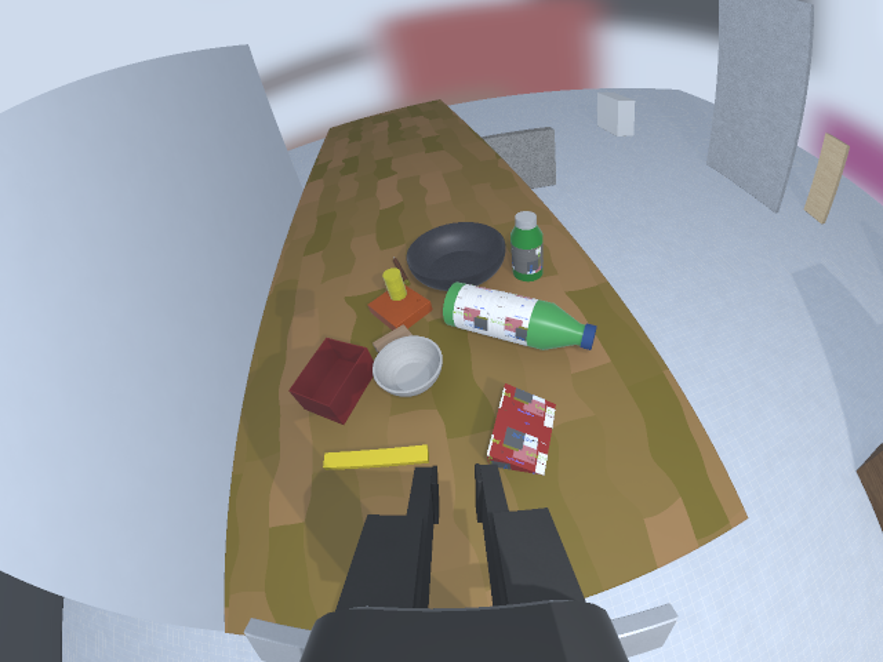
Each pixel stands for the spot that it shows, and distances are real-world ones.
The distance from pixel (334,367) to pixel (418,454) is 18.6cm.
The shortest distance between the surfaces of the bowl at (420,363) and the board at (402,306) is 3.9cm.
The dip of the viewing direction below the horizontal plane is 46 degrees.
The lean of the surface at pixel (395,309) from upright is 90 degrees.
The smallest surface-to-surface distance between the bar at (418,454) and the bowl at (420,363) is 5.8cm.
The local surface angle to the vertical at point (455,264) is 90 degrees.
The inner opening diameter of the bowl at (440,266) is 15.1cm.
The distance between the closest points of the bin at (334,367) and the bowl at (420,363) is 1.1cm.
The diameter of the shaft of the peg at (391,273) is 2.6cm.
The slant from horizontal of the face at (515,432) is 27 degrees.
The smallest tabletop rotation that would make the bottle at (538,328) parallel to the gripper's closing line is 29 degrees.
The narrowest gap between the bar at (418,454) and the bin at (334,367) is 3.9cm.
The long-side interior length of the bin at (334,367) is 8.6cm.
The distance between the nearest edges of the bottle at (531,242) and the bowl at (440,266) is 0.9cm.
